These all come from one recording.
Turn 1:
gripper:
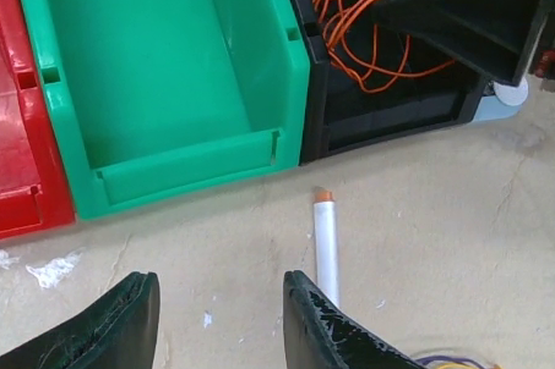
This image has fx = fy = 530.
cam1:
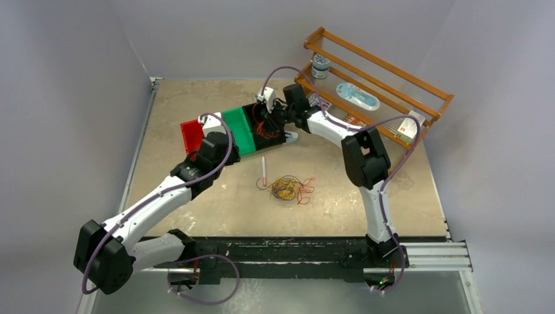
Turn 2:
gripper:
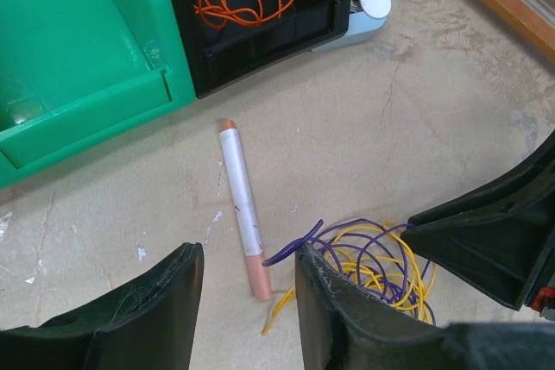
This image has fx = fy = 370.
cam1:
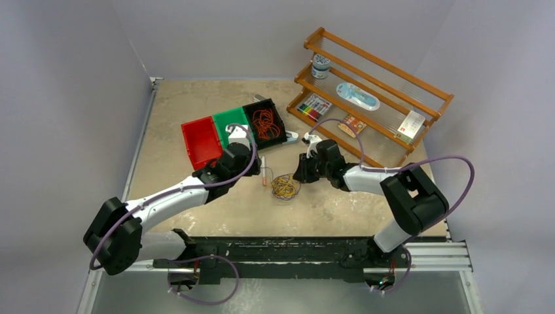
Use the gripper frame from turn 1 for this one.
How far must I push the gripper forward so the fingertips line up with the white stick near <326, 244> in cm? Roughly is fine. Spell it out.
eleven centimetres
